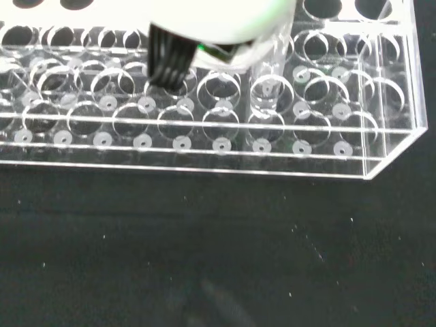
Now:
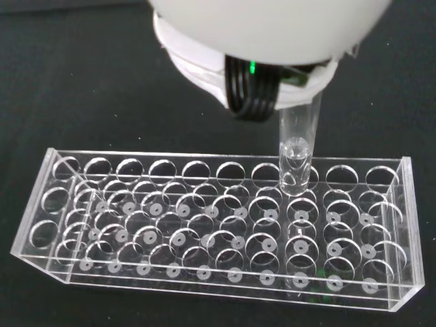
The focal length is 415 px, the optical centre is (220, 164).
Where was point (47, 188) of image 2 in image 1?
out of view
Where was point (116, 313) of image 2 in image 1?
[29, 193]
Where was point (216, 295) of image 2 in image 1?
[159, 168]
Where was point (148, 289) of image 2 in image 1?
[69, 164]
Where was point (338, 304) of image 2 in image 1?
[305, 172]
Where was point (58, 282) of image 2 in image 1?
out of view
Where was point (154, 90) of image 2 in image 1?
out of view
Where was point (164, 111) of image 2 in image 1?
out of view
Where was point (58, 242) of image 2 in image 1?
out of view
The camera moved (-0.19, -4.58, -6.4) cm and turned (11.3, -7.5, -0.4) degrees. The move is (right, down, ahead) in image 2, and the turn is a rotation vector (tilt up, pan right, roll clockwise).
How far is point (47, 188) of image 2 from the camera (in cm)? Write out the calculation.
In image 1: out of view, so can't triangulate
Depth ≈ 30.0 cm
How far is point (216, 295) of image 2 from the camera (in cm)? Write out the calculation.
In image 1: (159, 168)
Lens distortion: small
With the camera's turn undone = (159, 168) rotated by (-11.3, 7.5, 0.4) degrees = (213, 250)
Shift in y = 250 − 295 = -45 px
Pixels from centre = 250 − 164 = 86 px
Depth = (focal length × move down − pixels from centre × move ahead) ÷ shift = (415 × (-4.58) − 86 × (-6.4)) ÷ (-45) = (-1900.7 − (-550.4)) ÷ (-45) = -1350.3 ÷ (-45) = 30.0 cm
